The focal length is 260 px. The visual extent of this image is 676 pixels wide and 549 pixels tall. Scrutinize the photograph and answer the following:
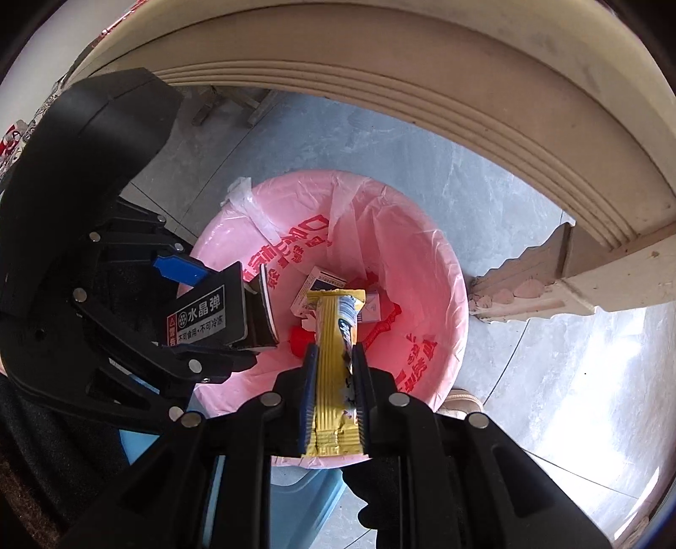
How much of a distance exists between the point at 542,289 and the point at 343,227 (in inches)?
8.70

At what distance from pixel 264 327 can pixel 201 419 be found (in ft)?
0.232

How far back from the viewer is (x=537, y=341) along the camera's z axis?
0.393m

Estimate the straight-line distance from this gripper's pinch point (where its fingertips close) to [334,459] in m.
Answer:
0.110

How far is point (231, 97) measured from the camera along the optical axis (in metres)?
0.544

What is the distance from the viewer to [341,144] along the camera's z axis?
530 millimetres

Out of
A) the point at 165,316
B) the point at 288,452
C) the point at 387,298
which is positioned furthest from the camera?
the point at 387,298

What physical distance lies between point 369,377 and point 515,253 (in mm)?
501

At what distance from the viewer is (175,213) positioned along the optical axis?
580 millimetres

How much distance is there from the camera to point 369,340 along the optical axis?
0.393 meters

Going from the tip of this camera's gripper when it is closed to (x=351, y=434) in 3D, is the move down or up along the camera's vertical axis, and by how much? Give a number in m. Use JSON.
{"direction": "down", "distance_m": 0.026}

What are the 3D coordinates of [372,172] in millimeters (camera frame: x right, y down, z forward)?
(81, -236, 506)

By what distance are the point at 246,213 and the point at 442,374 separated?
22.2 cm

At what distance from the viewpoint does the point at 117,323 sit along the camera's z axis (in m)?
0.077

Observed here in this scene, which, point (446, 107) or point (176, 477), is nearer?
point (176, 477)

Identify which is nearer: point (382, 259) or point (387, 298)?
point (382, 259)

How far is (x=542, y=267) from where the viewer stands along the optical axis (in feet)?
0.627

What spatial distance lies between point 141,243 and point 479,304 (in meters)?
0.415

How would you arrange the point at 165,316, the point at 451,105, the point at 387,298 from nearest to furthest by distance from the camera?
the point at 451,105, the point at 165,316, the point at 387,298

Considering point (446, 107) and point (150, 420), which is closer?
point (150, 420)

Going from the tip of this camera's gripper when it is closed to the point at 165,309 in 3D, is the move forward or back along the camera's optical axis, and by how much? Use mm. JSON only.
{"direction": "forward", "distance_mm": 35}

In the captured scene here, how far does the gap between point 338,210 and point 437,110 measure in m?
0.153

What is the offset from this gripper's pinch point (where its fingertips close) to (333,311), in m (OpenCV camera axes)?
(-0.002, -0.022, 0.016)

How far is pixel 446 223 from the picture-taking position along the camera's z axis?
46.4cm

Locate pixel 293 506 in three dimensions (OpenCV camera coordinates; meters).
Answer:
(-0.052, 0.281, 0.238)

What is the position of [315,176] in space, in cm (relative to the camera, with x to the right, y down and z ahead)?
(-1.6, -9.6, 21.6)

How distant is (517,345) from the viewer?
0.401 m
